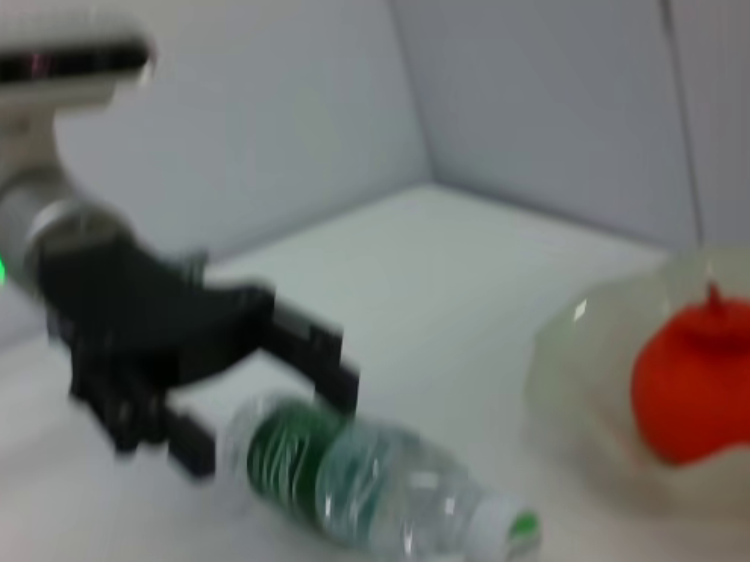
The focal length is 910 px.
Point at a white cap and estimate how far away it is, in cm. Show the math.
Position in the image: (502, 541)
Edge pixels: (468, 526), (537, 549)
Size in the image = √((537 - 468)² + (549 - 526)²) = 73 px
Physical size ≈ 3.0 cm
Distance = focal length × physical size / size in the image = 910 × 3.0 / 73 = 37.4 cm
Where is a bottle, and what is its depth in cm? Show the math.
Position in the image: (385, 493)
Edge pixels: (358, 549), (407, 432)
Size in the image = √((407 - 358)² + (549 - 432)²) = 127 px
Physical size ≈ 5.7 cm
Distance = focal length × physical size / size in the image = 910 × 5.7 / 127 = 40.8 cm
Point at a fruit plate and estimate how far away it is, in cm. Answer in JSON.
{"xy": [587, 349], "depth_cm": 49.4}
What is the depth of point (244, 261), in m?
0.904
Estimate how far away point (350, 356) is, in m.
0.647
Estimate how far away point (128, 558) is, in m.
0.495
